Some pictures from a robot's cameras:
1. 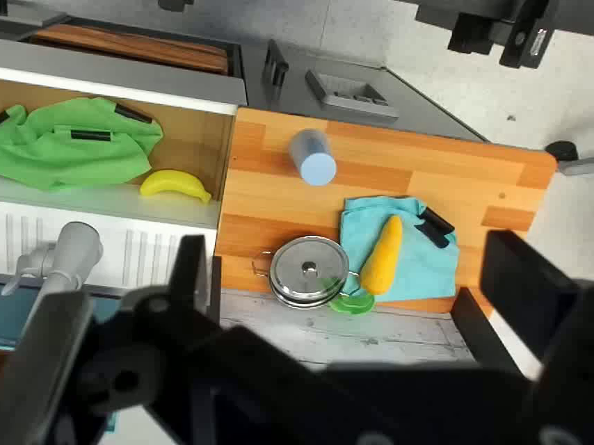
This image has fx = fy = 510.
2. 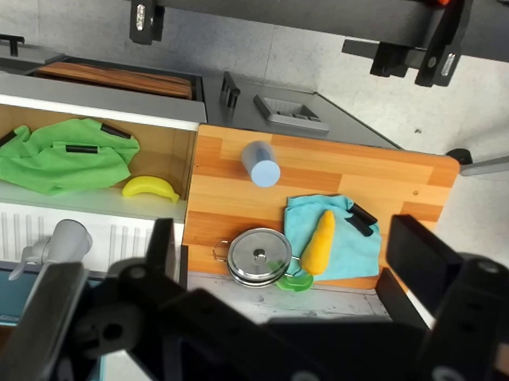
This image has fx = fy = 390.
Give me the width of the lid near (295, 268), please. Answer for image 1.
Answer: 4.0 inches
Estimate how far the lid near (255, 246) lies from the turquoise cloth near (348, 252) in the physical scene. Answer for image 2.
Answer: 5.8 inches
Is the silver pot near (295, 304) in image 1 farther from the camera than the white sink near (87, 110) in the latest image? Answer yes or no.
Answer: Yes
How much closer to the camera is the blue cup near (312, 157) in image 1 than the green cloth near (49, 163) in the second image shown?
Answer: 3.9 inches
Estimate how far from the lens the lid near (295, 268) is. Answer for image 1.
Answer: 25.9 inches
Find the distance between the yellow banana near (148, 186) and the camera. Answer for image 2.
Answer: 26.2 inches
